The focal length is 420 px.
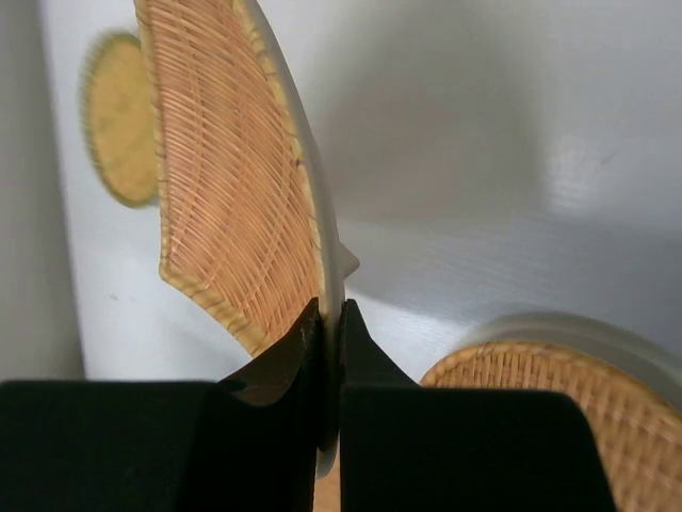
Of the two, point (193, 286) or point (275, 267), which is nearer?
point (275, 267)

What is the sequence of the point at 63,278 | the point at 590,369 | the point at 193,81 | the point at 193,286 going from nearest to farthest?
1. the point at 193,81
2. the point at 590,369
3. the point at 193,286
4. the point at 63,278

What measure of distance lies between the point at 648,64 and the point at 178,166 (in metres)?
0.232

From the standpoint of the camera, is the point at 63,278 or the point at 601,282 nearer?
the point at 601,282

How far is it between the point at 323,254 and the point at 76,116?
0.521 m

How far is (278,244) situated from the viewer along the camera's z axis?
0.190 metres

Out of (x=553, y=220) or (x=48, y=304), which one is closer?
(x=553, y=220)

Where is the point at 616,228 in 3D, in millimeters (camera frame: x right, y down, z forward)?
(132, -12, 206)

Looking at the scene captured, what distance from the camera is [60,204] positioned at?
0.597m

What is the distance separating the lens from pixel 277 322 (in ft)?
0.670

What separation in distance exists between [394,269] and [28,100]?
0.606 m

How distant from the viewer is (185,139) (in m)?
0.213

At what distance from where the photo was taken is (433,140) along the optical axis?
250mm

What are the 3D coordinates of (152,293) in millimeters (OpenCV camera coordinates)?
(-231, 48, 486)

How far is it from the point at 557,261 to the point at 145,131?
376 mm

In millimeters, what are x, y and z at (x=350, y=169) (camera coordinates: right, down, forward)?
(0, -58, 289)

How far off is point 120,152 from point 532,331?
0.423 metres

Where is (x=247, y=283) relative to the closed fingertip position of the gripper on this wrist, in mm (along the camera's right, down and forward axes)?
(-48, -3, 69)

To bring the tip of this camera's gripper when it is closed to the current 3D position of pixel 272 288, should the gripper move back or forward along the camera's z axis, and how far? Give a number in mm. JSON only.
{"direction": "forward", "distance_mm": 53}

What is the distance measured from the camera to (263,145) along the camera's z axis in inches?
6.96

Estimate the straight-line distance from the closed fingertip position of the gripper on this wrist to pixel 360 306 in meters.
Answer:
0.164

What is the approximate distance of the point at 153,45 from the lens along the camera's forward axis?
193 millimetres

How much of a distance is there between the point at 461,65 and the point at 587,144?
0.260ft

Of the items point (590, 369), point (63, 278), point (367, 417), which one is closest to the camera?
point (367, 417)

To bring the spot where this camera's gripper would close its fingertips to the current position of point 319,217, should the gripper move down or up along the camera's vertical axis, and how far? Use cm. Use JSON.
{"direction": "up", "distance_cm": 3.0}

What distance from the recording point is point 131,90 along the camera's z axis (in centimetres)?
39.9

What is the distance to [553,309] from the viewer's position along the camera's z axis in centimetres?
23.2
